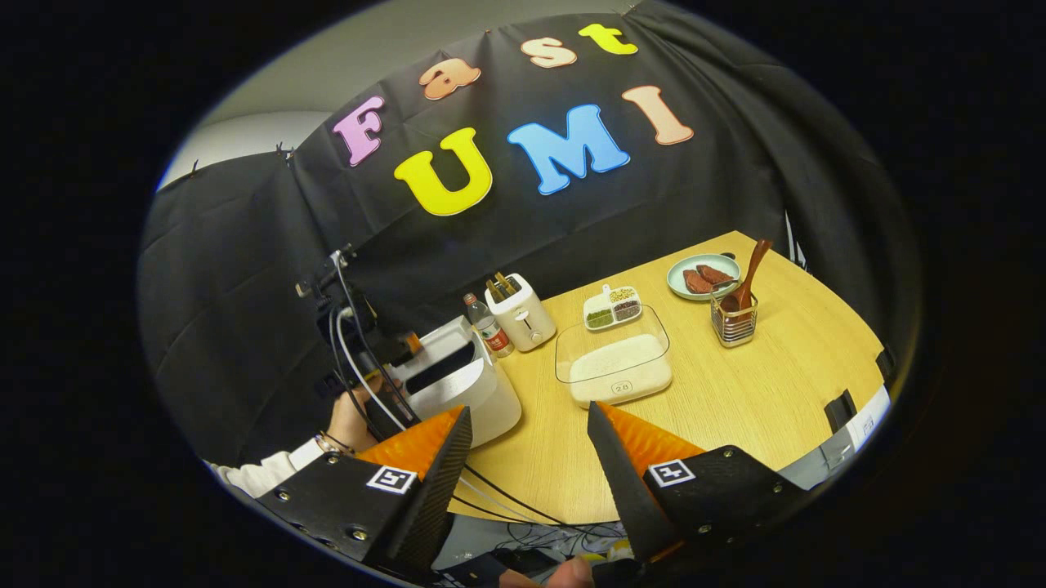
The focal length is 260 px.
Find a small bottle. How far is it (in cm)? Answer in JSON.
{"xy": [480, 319], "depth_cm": 68.2}
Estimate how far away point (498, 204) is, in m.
0.823
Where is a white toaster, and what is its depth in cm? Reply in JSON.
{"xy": [520, 315], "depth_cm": 65.1}
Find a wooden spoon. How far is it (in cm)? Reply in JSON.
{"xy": [735, 300], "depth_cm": 35.9}
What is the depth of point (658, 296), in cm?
62.7
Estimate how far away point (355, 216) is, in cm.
81.9
